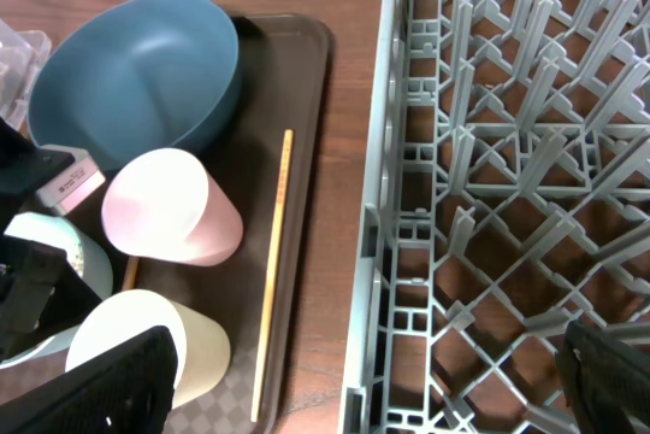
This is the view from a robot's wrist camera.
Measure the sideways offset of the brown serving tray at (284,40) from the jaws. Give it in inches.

left: 3.2 inches

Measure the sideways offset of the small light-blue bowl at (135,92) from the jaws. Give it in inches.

left: 9.3 inches

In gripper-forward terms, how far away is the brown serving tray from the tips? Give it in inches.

approx. 14.6 inches

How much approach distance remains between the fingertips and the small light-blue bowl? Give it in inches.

approx. 13.6 inches

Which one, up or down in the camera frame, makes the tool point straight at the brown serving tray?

up

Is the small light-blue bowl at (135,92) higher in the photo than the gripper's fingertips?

yes

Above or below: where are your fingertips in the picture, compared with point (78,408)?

above

